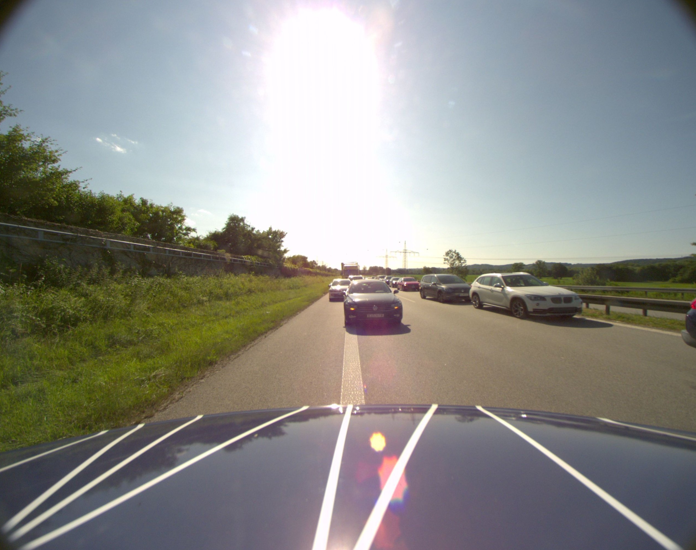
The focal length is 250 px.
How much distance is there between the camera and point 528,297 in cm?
791

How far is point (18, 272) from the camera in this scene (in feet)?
19.2

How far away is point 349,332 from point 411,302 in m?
8.52

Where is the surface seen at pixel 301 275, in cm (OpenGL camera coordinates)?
(-736, -10, -4040)

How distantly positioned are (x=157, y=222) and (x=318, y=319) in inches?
362

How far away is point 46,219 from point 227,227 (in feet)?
47.2

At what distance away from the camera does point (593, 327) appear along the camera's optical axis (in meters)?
7.17

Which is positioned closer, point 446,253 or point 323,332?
point 323,332

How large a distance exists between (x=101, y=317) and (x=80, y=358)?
1820 mm

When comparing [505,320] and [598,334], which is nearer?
[598,334]

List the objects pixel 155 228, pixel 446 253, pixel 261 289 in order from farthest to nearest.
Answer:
pixel 446 253
pixel 261 289
pixel 155 228

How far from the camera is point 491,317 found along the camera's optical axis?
9297 millimetres

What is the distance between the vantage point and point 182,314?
878 centimetres

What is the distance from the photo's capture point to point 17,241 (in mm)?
5874

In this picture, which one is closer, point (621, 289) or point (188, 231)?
point (188, 231)

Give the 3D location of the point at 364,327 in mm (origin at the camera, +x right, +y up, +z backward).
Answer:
(484, -1491, -7079)

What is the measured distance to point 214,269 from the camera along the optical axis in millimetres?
14266

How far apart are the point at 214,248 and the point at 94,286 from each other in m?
10.7

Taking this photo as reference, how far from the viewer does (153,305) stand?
26.3 ft

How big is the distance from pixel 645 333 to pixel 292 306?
1338 cm

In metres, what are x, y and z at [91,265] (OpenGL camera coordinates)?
(-7.45, 0.27, -7.39)

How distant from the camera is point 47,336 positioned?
5.01 m

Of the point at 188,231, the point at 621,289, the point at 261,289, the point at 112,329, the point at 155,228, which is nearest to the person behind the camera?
the point at 112,329
